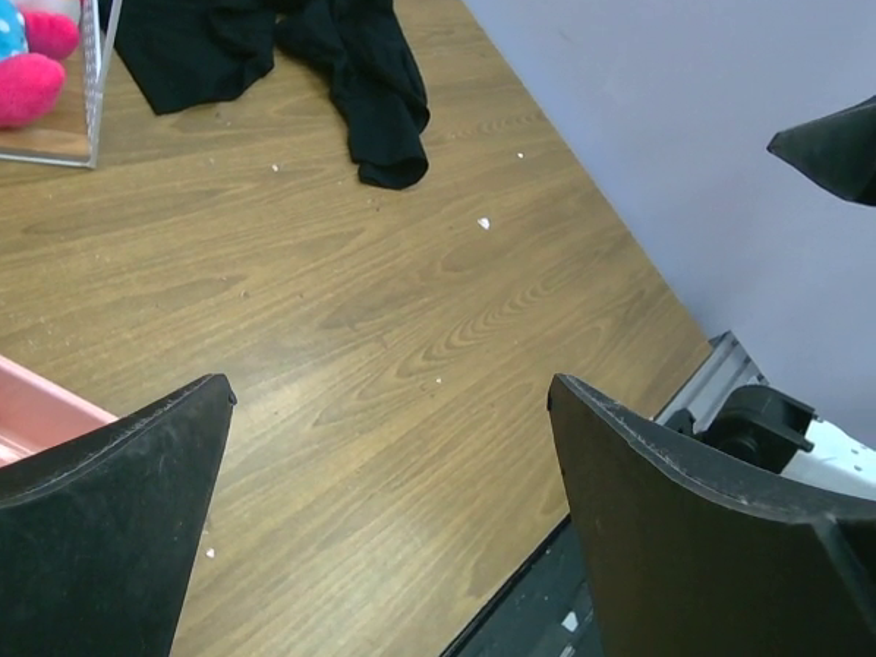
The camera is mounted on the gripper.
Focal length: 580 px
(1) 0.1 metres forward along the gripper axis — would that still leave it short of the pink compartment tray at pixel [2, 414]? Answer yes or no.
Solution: No
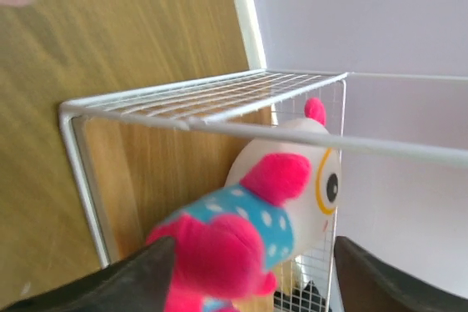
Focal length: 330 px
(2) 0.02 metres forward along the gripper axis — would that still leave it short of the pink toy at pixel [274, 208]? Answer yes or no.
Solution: Yes
